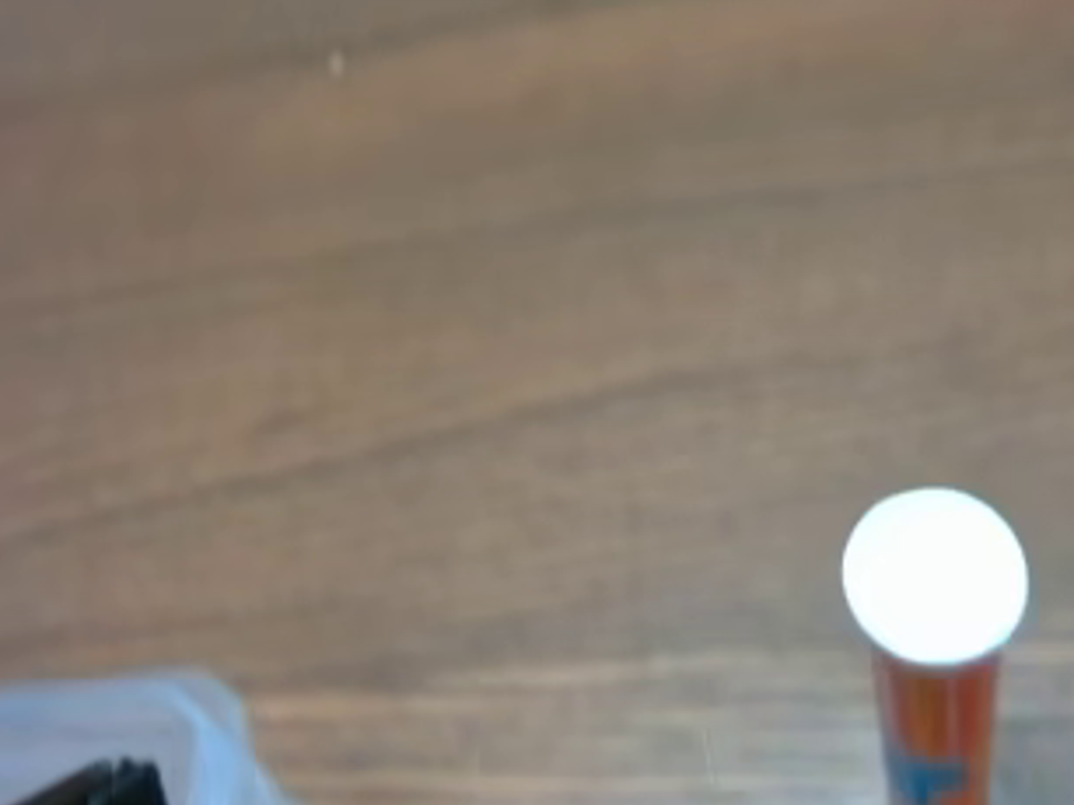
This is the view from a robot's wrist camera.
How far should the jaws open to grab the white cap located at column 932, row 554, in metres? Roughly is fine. Approx. 0.03 metres.
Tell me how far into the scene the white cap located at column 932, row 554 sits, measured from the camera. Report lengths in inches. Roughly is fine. Approx. 9 inches.
